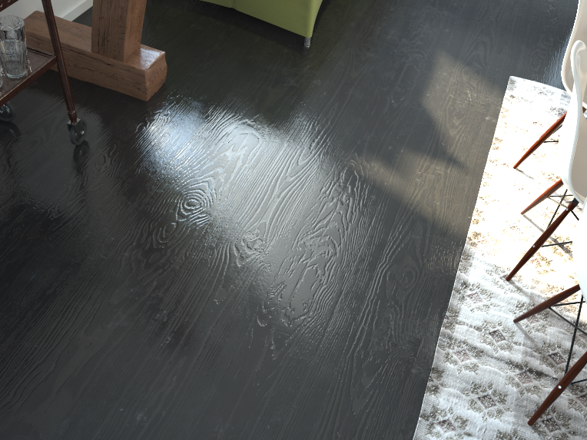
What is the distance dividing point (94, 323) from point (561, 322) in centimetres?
154

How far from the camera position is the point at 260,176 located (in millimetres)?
2663

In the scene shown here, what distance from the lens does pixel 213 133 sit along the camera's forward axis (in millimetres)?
2820

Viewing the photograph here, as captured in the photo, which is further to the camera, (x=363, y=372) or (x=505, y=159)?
(x=505, y=159)

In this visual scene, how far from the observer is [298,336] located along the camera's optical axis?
2.14m

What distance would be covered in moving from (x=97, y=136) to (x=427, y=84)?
5.11 feet

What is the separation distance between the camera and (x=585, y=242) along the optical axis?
5.72ft

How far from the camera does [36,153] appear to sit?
2.60m

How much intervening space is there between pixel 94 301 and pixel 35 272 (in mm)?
227

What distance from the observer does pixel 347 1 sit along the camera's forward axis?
3789 millimetres

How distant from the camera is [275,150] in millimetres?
2786

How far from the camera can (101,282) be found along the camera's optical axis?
2.20 metres

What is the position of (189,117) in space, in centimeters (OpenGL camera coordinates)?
(-43, 43, -288)

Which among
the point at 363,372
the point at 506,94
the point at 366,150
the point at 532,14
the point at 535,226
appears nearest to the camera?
the point at 363,372

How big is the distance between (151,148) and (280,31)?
1.13 meters

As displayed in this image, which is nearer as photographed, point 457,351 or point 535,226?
point 457,351

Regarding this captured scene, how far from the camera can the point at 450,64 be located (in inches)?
136

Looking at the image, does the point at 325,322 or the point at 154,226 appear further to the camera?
the point at 154,226

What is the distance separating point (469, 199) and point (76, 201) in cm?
150

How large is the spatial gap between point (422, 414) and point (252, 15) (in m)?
2.25

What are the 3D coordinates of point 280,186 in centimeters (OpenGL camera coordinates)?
(-5, 13, -264)

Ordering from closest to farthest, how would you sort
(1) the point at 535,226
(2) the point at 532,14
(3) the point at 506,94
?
(1) the point at 535,226 < (3) the point at 506,94 < (2) the point at 532,14

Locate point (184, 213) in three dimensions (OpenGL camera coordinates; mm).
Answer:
(-394, 22, -2469)
